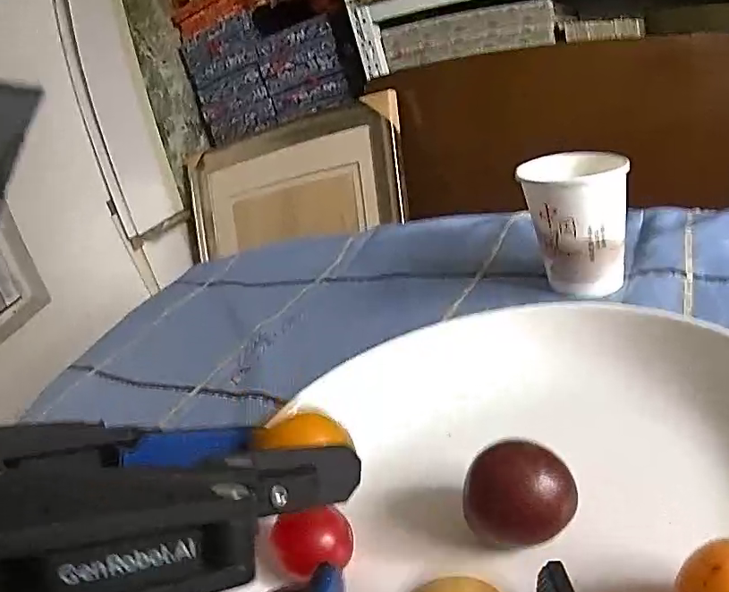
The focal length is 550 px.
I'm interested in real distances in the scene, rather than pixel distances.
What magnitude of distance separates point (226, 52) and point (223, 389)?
4.635ft

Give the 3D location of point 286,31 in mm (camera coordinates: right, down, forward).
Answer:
(-230, -738, 1387)

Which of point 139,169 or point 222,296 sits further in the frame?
point 139,169

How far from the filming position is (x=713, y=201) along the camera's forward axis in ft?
3.205

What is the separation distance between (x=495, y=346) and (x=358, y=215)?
1.072m

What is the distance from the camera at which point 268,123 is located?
60.43 inches

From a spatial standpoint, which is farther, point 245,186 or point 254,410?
point 245,186

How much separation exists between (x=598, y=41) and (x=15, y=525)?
1196 millimetres

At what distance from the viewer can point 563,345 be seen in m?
0.257

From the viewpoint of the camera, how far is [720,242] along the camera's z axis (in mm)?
352

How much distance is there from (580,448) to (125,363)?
1.343ft

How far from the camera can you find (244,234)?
1.494 metres

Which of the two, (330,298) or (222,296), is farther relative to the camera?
(222,296)

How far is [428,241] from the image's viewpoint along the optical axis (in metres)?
0.500

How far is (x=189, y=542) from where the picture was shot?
0.288 ft

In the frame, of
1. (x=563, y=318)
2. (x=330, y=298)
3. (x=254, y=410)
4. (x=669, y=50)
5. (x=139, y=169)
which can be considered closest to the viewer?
(x=563, y=318)

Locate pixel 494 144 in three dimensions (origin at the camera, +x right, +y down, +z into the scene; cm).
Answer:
(27.3, -34.7, 117.7)

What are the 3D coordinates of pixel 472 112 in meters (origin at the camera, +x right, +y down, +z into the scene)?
(0.224, -0.420, 1.174)

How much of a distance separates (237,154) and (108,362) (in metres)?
1.099

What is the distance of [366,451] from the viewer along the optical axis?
248mm

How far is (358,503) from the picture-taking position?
0.227 meters

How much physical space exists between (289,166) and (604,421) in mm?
1261

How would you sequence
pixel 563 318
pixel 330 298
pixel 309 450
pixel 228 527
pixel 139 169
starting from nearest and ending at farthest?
pixel 228 527 → pixel 309 450 → pixel 563 318 → pixel 330 298 → pixel 139 169
